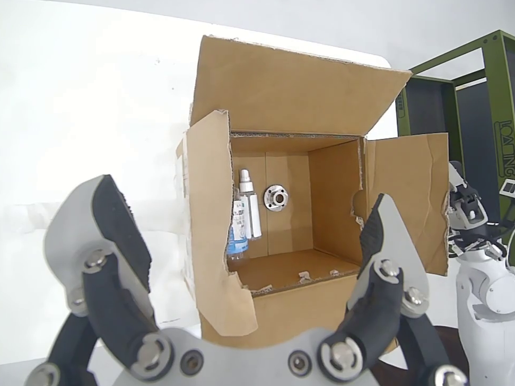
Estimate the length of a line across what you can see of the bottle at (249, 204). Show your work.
Physical span ≈ 13.7 cm
Endpoints: (243, 169), (256, 238)
Span in the image = √((256 − 243)² + (238 − 169)²) = 70 px
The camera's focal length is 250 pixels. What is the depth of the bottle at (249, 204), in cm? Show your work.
Depth = focal length × physical span ÷ span in the image = 250 × 13.7 ÷ 70 = 48.9 cm
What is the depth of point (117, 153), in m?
0.439
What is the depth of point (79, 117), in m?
0.418
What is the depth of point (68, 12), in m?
0.412
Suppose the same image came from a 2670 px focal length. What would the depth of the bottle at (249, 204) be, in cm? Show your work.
Depth = focal length × physical span ÷ span in the image = 2670 × 13.7 ÷ 70 = 522.6 cm
